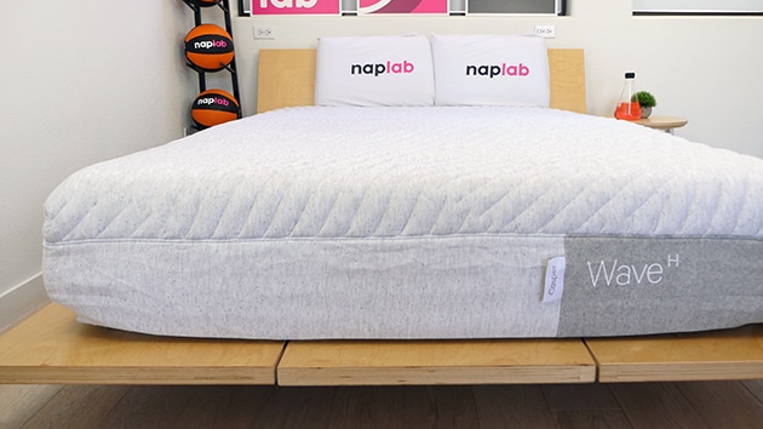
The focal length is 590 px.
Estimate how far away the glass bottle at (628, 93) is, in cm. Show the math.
Opposite edges: (634, 72), (626, 121)
Actual size ≈ 25.0 cm
Size in the image = √((634 − 626)² + (121 − 72)²) = 50 px
Distance from the camera = focal length × actual size / size in the image = 590 × 25.0 / 50 = 295.0 cm
